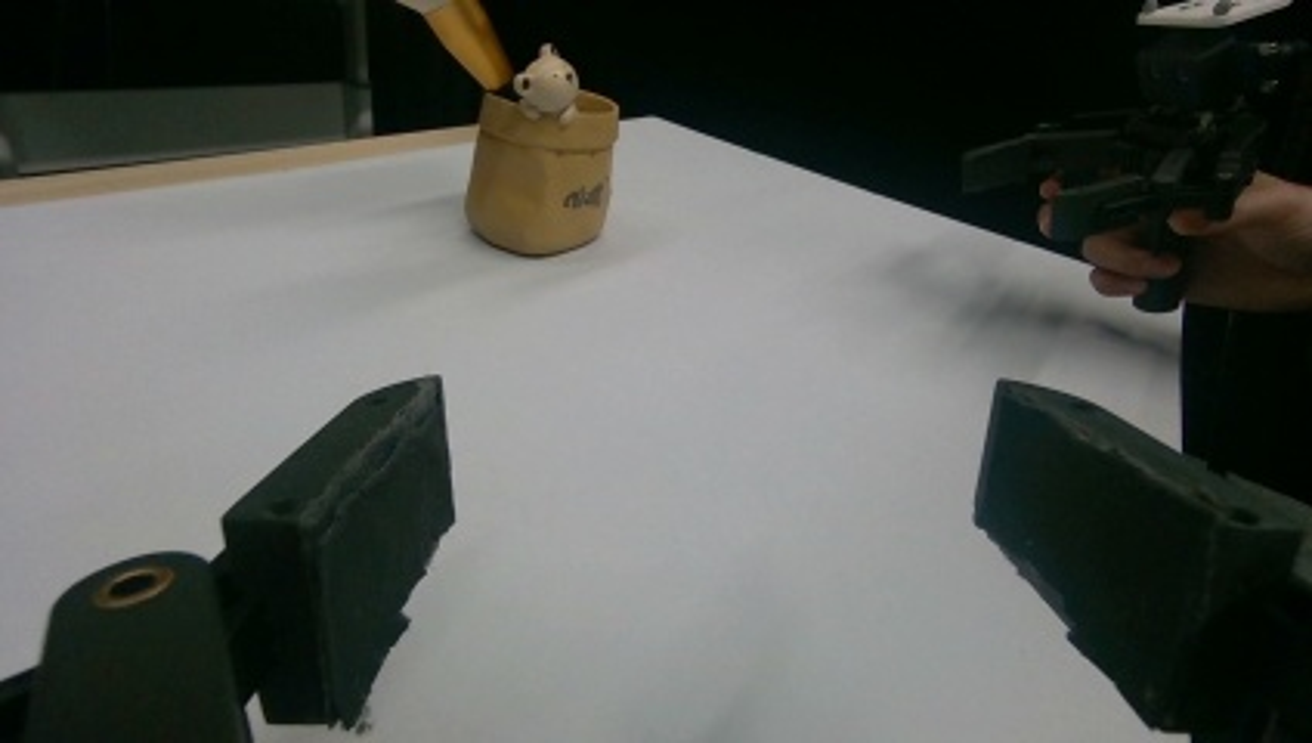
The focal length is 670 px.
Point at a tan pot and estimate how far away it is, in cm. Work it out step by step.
Position in the image: (539, 174)
Edge pixels: (531, 255), (547, 117)
Span in the image = sqrt((547 - 531)**2 + (255 - 117)**2) = 139 px
Physical span ~ 7.3 cm
Distance = focal length * physical span / span in the image = 670 * 7.3 / 139 = 35.2 cm
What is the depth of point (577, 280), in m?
0.360
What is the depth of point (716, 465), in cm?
25.5
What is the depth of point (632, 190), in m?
0.498
